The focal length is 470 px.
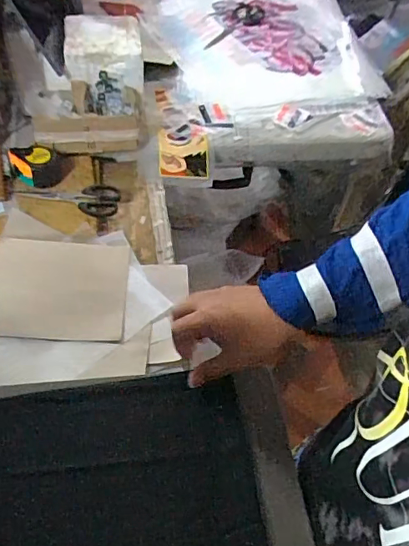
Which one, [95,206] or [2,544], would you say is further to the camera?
[95,206]

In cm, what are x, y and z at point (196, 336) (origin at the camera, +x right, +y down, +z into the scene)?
(-1.0, 6.7, 47.3)

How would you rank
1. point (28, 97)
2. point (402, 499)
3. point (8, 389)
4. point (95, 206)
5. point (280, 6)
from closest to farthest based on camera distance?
point (402, 499), point (8, 389), point (95, 206), point (28, 97), point (280, 6)

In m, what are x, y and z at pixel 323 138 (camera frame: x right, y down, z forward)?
(0.220, -0.243, 1.013)

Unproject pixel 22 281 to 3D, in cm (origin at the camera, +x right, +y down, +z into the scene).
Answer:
(-27.4, 1.6, 68.4)

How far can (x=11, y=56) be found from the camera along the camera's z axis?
85.3 cm

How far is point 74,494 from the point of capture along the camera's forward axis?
0.410m

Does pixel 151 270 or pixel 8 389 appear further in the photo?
pixel 151 270

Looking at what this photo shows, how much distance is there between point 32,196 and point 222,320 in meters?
0.509

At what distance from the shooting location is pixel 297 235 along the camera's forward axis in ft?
6.452

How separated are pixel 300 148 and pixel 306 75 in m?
0.215

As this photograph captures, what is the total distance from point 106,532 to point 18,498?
3.55 inches

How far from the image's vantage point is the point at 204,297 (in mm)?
480

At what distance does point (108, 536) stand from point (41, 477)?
8.7 cm

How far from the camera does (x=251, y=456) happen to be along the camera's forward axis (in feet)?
1.451

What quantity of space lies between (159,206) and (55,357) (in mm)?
359

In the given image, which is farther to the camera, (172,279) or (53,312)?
(172,279)

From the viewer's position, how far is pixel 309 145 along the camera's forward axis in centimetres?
100.2

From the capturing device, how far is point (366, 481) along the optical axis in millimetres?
318

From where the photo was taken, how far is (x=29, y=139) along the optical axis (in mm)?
860

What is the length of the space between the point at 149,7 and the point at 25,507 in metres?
1.247

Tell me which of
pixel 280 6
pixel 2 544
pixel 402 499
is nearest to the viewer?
pixel 402 499

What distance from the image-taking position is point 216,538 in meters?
0.405
